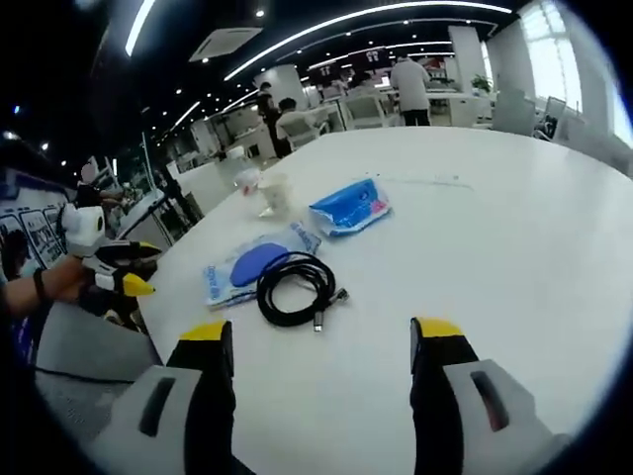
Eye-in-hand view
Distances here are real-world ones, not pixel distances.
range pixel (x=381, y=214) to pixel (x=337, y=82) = 347 centimetres
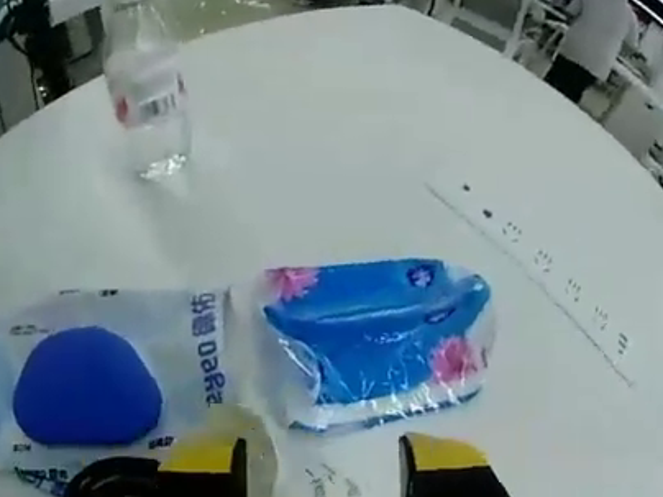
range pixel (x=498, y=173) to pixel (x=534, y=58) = 237 centimetres
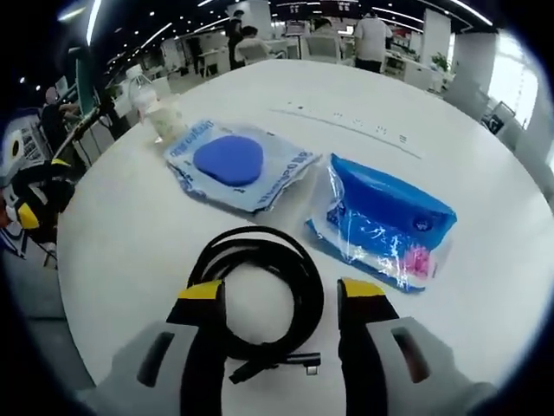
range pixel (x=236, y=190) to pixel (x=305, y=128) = 16 centimetres
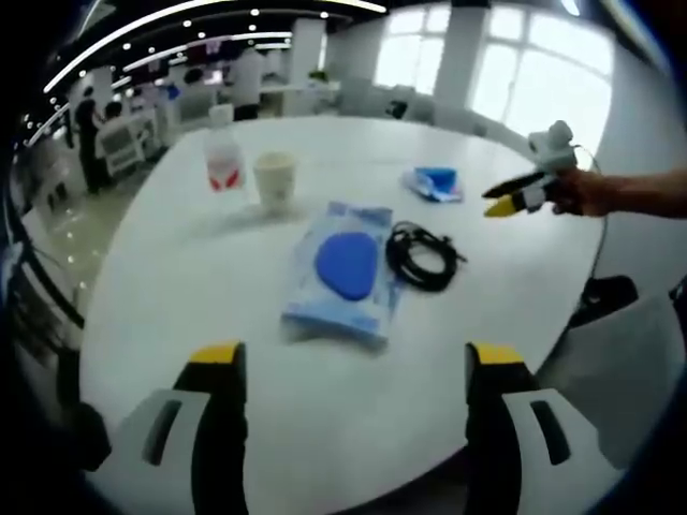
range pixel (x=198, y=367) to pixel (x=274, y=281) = 18 centimetres
